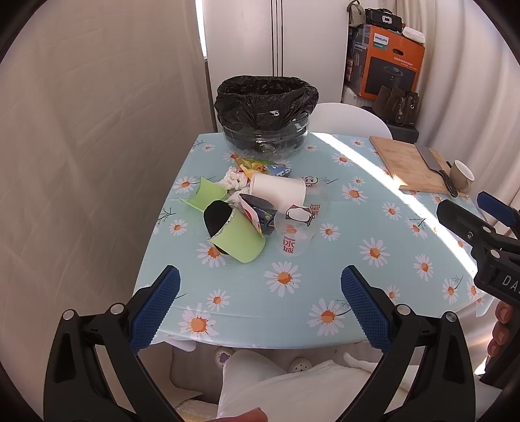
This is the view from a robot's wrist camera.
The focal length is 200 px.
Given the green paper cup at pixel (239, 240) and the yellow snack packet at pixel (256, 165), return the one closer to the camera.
The green paper cup.

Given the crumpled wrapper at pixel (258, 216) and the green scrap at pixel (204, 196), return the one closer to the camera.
The crumpled wrapper.

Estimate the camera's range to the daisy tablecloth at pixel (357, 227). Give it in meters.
~0.38 m.

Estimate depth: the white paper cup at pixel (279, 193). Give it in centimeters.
~35 cm.

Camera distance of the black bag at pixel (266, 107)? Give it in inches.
~15 in.

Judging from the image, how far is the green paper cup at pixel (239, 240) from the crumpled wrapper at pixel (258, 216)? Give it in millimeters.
~49 mm.

